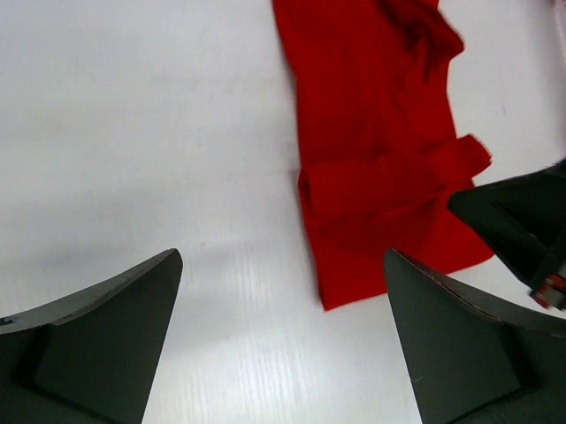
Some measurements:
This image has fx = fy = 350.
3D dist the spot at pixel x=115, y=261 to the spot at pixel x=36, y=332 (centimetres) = 22
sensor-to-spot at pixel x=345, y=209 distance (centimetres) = 33
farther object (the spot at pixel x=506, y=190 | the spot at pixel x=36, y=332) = spot at pixel x=506, y=190
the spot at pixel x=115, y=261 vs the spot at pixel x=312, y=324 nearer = spot at pixel x=115, y=261
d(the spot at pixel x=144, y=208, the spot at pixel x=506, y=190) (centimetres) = 25
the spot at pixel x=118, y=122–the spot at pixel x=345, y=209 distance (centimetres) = 21
